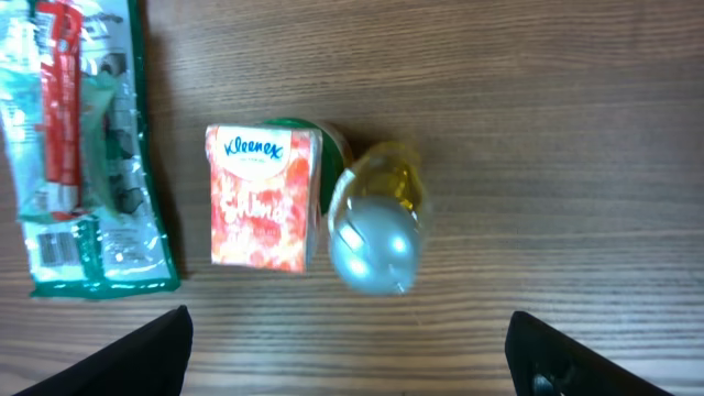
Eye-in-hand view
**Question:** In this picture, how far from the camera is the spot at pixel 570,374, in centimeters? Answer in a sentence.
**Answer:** The depth of the spot at pixel 570,374 is 6.8 cm.

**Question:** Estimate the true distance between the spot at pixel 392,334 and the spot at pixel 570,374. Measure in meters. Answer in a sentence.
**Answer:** distance from the spot at pixel 392,334 to the spot at pixel 570,374 is roughly 0.250 m

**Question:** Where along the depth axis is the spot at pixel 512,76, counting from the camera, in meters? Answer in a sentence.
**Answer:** The spot at pixel 512,76 sits 0.253 m from the camera.

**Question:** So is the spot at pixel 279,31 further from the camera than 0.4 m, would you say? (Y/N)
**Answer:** N.

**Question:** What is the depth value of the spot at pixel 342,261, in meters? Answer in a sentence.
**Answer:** The camera is separated from the spot at pixel 342,261 by 0.120 m.

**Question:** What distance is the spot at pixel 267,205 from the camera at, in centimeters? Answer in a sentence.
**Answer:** Measured from the camera, the spot at pixel 267,205 is 17.8 cm away.

